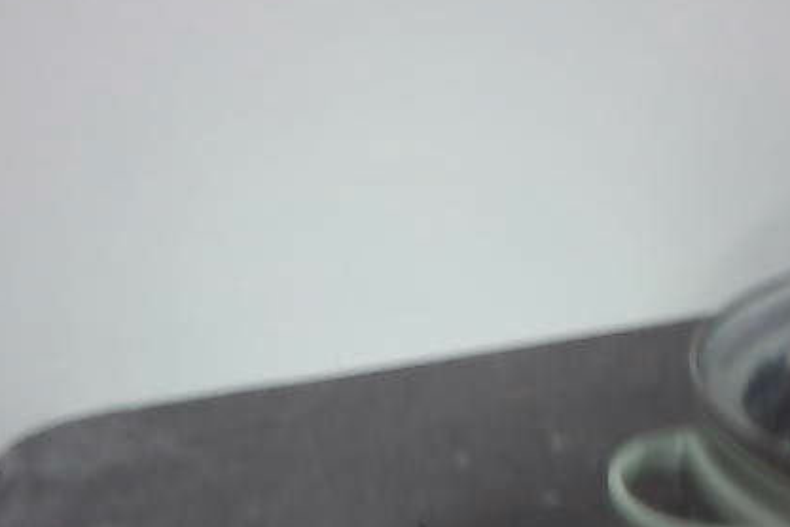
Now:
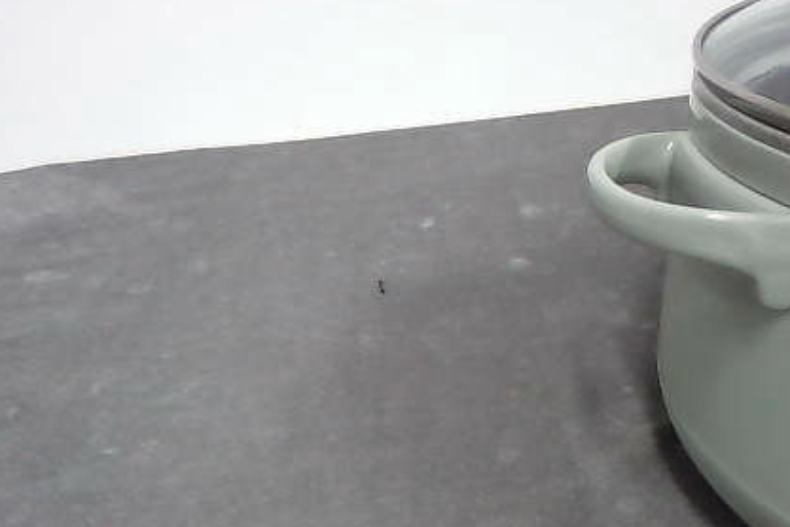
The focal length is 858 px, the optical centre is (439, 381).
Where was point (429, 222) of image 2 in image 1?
[464, 458]
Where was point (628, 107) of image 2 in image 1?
[643, 329]
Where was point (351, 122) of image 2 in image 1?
[387, 355]
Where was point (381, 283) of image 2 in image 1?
[423, 525]
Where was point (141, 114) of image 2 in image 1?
[196, 360]
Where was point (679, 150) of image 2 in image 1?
[689, 456]
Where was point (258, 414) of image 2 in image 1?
out of view
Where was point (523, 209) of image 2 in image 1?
[553, 440]
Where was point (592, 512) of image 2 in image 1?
out of view
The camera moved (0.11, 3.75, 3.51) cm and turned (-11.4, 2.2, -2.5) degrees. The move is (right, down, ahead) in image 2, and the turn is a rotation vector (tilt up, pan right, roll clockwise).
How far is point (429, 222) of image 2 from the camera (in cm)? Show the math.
Match in image 1: (464, 458)
Lens distortion: small
Corrected for the turn = (464, 458) rotated by (11.4, -2.2, 2.5) degrees = (431, 287)
Disparity in y = 287 - 222 = 65 px
Pixels from centre = 287 - 381 = -94 px
Depth = (focal length * move down - pixels from centre * move ahead) / disparity = (858 * 3.75 - (-94) * 3.51) / 65 = (3217.5 - (-329.94)) / 65 = 3547.44 / 65 = 54.6 cm
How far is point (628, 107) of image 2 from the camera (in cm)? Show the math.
Match in image 1: (643, 329)
Lens distortion: small
Corrected for the turn = (643, 329) rotated by (11.4, -2.2, 2.5) degrees = (620, 163)
Disparity in y = 163 - 107 = 56 px
Pixels from centre = 163 - 381 = -218 px
Depth = (focal length * move down - pixels from centre * move ahead) / disparity = (858 * 3.75 - (-218) * 3.51) / 56 = (3217.5 - (-765.18)) / 56 = 3982.68 / 56 = 71.1 cm
